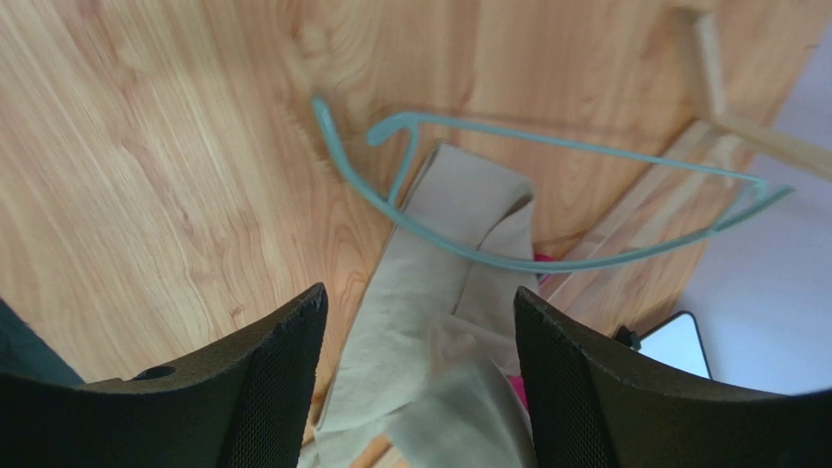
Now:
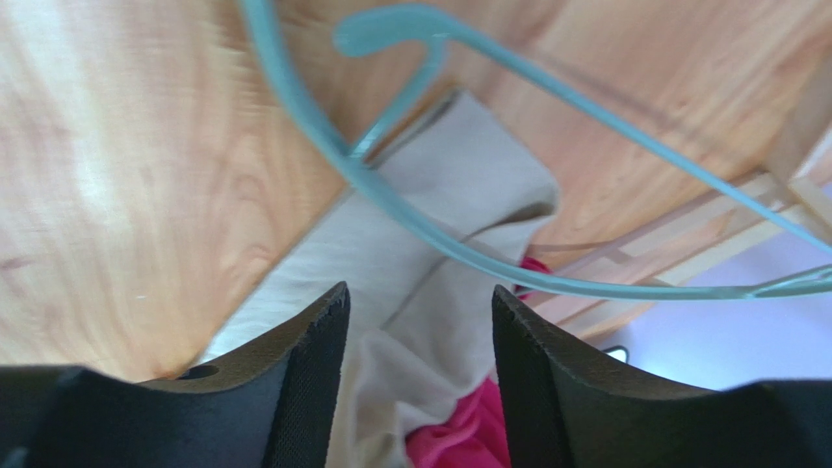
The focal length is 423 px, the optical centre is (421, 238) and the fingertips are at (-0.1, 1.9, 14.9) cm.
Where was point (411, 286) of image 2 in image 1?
[459, 282]
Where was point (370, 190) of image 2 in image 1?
[407, 222]
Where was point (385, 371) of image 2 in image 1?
[454, 337]
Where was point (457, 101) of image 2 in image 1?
[439, 150]
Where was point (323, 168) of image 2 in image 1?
[379, 211]
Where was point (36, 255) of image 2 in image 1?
[246, 304]
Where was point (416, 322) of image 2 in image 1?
[472, 305]
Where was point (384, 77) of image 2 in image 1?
[395, 150]
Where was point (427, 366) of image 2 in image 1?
[489, 331]
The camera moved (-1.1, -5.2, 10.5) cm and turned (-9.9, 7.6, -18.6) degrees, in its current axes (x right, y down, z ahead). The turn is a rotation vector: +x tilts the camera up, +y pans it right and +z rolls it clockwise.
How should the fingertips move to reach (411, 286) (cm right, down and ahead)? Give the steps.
Same point in image 1: (459, 282)
Lens distortion: small
With the camera's turn undone = (459, 282) rotated by (9.9, -7.6, 18.6) degrees = (399, 211)
Parallax in y = 211 - 286 = -75 px
Pixels from centre = 211 - 238 = -27 px
Depth = (focal length × move down - pixels from centre × move ahead) / parallax = (423 × (-5.2) - (-27) × 10.5) / (-75) = (-2199.6 - (-283.5)) / (-75) = -1916.1 / (-75) = 25.5 cm
Right of the camera = (x - centre x) × depth / focal length = (411 - 421) × 25.5 / 423 = -0.6 cm
Down from the camera = (y - centre y) × depth / focal length = (286 - 238) × 25.5 / 423 = 2.9 cm
Offset = (right, down, depth) - fingertips = (-0.6, 2.9, 25.5) - (-0.1, 1.9, 14.9) = (-0.5, 1.0, 10.6) cm
Between the fingers? no
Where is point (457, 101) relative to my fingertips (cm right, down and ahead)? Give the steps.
Same point in image 1: (439, 150)
Lens distortion: small
With the camera's turn undone = (439, 150) rotated by (9.9, -7.6, 18.6) degrees = (424, 73)
Parallax in x = 424 - 457 = -33 px
Pixels from centre = 424 - 421 = 3 px
Depth = (focal length × move right - pixels from centre × move ahead) / parallax = (423 × (-1.1) - 3 × 10.5) / (-33) = (-465.3 - 31.5) / (-33) = -496.8 / (-33) = 15.1 cm
Right of the camera = (x - centre x) × depth / focal length = (457 - 421) × 15.1 / 423 = 1.3 cm
Down from the camera = (y - centre y) × depth / focal length = (101 - 238) × 15.1 / 423 = -4.9 cm
Offset = (right, down, depth) - fingertips = (1.3, -4.9, 15.1) - (-0.1, 1.9, 14.9) = (1.4, -6.8, 0.2) cm
Between the fingers? no
